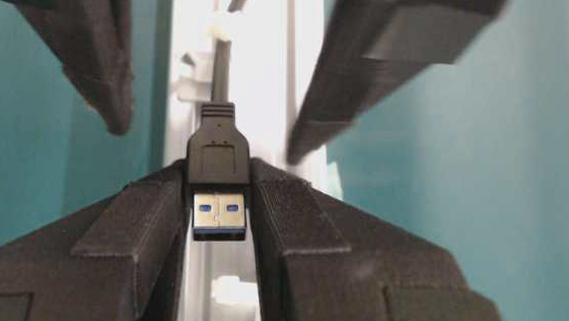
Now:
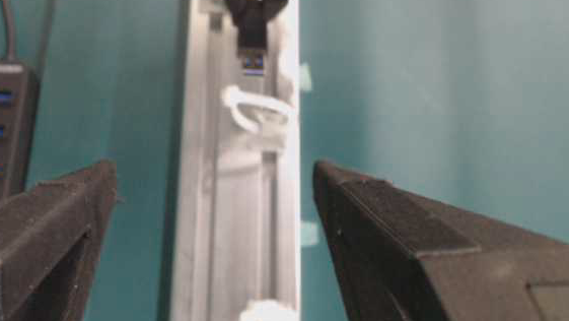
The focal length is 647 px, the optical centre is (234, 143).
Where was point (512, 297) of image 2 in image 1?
on the gripper
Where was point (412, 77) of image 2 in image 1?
[484, 185]
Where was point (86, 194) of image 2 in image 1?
on the gripper
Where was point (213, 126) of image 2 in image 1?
[201, 286]
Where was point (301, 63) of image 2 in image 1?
[329, 164]
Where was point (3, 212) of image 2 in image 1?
on the gripper
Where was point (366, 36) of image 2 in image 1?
[418, 121]
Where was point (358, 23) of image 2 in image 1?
[406, 102]
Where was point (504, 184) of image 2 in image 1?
out of view
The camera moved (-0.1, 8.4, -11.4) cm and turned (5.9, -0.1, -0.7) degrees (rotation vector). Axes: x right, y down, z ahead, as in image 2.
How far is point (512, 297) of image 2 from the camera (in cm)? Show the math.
Same point in image 1: it moves with the camera, so can't triangulate
Estimated depth ≈ 7.8 cm
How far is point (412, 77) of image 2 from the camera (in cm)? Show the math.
Same point in image 1: (484, 185)
Lens distortion: small
Without the rotation = (484, 185) rotated by (-5.9, 0.1, 0.7) degrees = (487, 256)
Parallax in y = 256 - 77 = 179 px
Pixels from centre = 256 - 143 = 113 px
Depth = (focal length * move down - pixels from centre * move ahead) / parallax = (647 * 8.4 - 113 * (-11.4)) / 179 = (5434.8 - (-1288.2)) / 179 = 6723 / 179 = 37.6 cm
